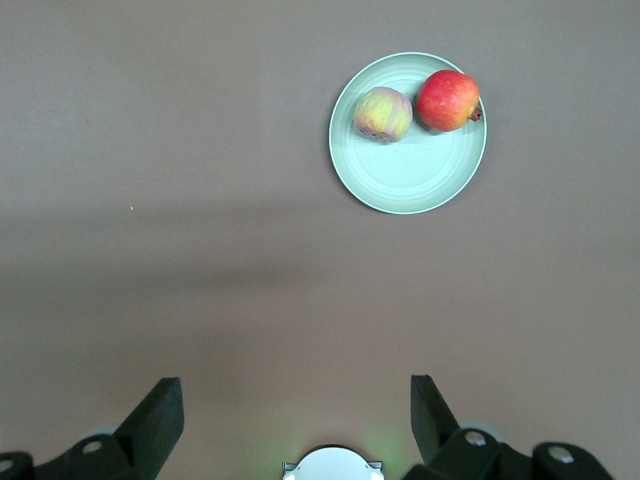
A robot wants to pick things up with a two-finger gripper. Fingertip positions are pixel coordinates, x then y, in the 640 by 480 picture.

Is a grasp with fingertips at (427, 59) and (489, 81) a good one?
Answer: No

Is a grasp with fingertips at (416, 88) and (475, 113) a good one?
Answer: Yes

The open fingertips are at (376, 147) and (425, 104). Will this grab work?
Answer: No

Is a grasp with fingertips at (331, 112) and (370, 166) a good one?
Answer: No

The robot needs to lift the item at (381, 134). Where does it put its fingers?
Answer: [[366, 86], [400, 145]]

